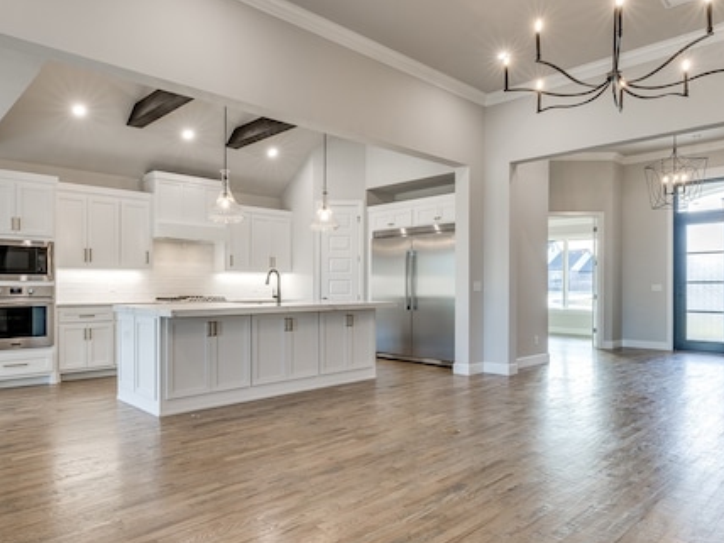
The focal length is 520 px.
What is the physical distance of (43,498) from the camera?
2.55 meters

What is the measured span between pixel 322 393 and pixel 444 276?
2.51 m

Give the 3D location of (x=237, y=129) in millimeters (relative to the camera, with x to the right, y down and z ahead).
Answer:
(-1795, -2021, 7394)

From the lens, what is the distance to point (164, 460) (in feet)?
10.2

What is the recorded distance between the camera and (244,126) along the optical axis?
7.33 metres

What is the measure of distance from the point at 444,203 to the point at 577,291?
5.92 meters

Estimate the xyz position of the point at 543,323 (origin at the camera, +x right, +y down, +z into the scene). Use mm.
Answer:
(2507, 741, 7264)

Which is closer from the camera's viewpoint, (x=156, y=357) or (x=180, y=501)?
(x=180, y=501)

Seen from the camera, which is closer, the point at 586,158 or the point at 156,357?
the point at 156,357

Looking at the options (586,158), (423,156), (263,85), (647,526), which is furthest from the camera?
(586,158)

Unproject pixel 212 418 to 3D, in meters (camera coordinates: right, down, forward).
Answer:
(-1.23, 1.21, 4.11)

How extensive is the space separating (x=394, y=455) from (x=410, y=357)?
403 centimetres

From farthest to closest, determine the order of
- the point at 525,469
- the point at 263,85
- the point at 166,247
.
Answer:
1. the point at 166,247
2. the point at 263,85
3. the point at 525,469

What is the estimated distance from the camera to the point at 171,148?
23.5 feet

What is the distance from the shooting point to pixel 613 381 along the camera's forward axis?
5.95 meters

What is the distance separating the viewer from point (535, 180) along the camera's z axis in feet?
23.1

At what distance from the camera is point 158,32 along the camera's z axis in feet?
11.5

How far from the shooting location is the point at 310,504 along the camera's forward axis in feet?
8.30

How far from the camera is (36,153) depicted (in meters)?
6.31

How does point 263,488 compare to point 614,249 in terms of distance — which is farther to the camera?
point 614,249

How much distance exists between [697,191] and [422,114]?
559 cm

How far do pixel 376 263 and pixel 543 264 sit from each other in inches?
92.3

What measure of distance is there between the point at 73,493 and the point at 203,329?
1.92m
